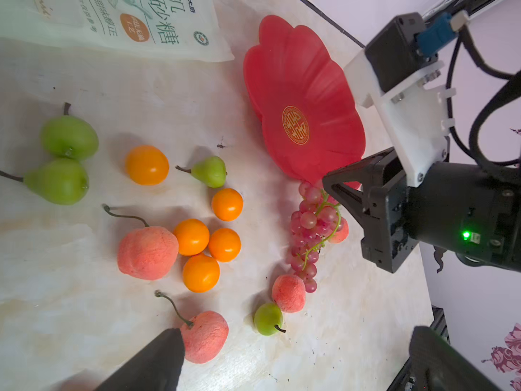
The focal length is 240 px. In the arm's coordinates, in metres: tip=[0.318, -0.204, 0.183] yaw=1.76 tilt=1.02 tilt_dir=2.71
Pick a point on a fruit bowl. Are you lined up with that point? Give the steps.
Fruit bowl: pixel (299, 92)
Going straight down, the gripper lands at: (159, 312)
Gap right in the picture: about 0.167 m
Gap up in the picture: about 0.311 m
Picture right, in the arm's axes = (cos(yaw), sin(yaw)) = (cos(1.76), sin(1.76)) = (-0.188, 0.982)
Picture up, in the arm's axes = (-sin(yaw), cos(yaw)) = (-0.982, -0.188)
Move = gap right * picture right + gap up * picture up = 0.167 * (-0.188, 0.982) + 0.311 * (-0.982, -0.188) = (-0.337, 0.106) m
Target = tip + move = (0.318, -0.204) + (-0.337, 0.106) = (-0.019, -0.098) m
Distance to move = sqrt((-0.337)^2 + 0.106^2) = 0.353 m
Lined up (within 0.02 m)? 0.353 >= 0.02, so no
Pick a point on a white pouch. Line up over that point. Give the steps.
White pouch: pixel (165, 29)
Going straight down, the gripper lands at: (159, 312)
Gap right in the picture: about -0.038 m (as if seen from straight overhead; perspective puts the point's pixel right of the landing spot)
Gap up in the picture: about 0.262 m
Picture right, in the arm's axes = (cos(yaw), sin(yaw)) = (cos(1.76), sin(1.76)) = (-0.188, 0.982)
Picture up, in the arm's axes = (-sin(yaw), cos(yaw)) = (-0.982, -0.188)
Move = gap right * picture right + gap up * picture up = -0.038 * (-0.188, 0.982) + 0.262 * (-0.982, -0.188) = (-0.250, -0.087) m
Target = tip + move = (0.318, -0.204) + (-0.250, -0.087) = (0.068, -0.291) m
Distance to move = sqrt((-0.250)^2 + (-0.087)^2) = 0.265 m
Lined up before the move (within 0.02 m)? 0.265 >= 0.02, so no
